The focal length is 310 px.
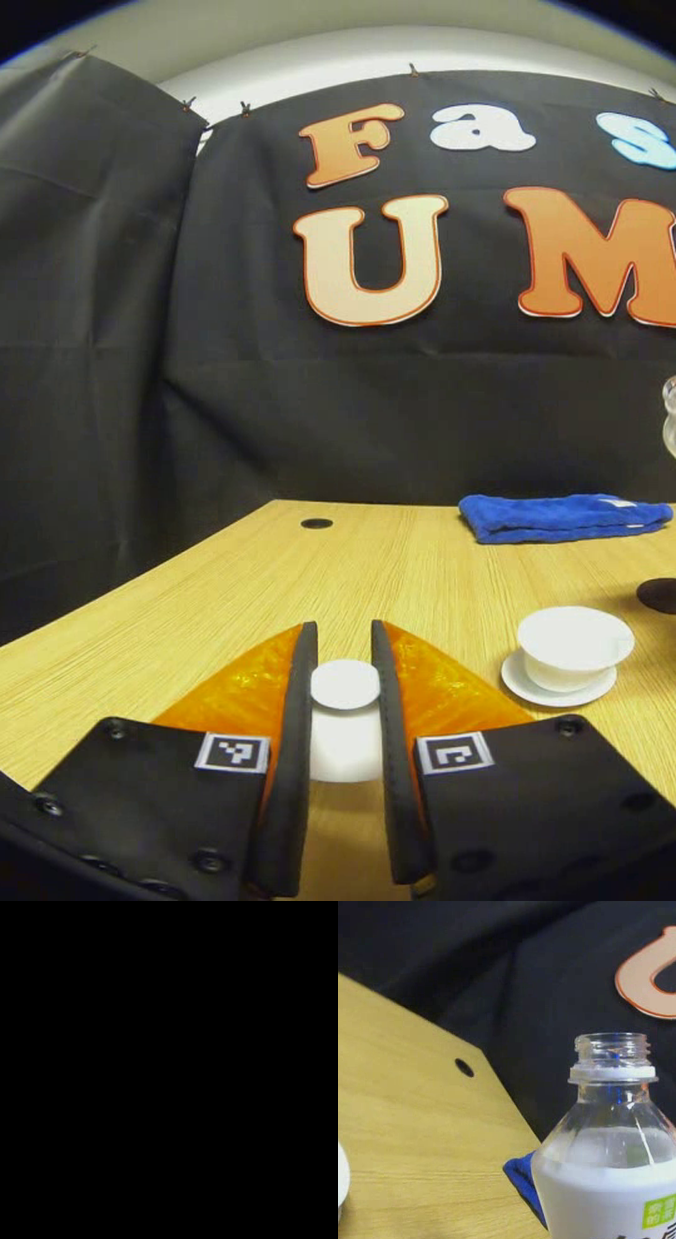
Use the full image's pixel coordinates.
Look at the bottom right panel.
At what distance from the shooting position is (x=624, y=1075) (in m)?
0.083

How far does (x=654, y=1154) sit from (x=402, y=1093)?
0.385m

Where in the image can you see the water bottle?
(615, 1214)

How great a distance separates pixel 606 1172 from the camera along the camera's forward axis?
70 mm

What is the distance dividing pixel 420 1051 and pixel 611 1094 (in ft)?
1.701

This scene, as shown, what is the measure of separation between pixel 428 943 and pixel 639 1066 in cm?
86.6

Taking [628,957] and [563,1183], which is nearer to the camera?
[563,1183]

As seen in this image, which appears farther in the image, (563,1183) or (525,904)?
(525,904)

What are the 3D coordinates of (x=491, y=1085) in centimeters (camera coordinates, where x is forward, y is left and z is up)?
(67.3, 3.4, -3.9)

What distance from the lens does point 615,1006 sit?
560mm

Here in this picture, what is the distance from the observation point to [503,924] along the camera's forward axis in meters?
0.791

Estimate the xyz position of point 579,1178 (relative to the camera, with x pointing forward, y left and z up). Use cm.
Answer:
(7.3, -1.8, -3.3)

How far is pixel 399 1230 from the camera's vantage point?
21.2cm

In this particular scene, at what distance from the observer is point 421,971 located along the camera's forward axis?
2.710 ft

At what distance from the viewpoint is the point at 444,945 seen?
31.33 inches

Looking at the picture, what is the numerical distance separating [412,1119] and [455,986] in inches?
23.90

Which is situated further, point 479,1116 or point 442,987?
point 442,987

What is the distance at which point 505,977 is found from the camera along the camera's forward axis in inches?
32.25
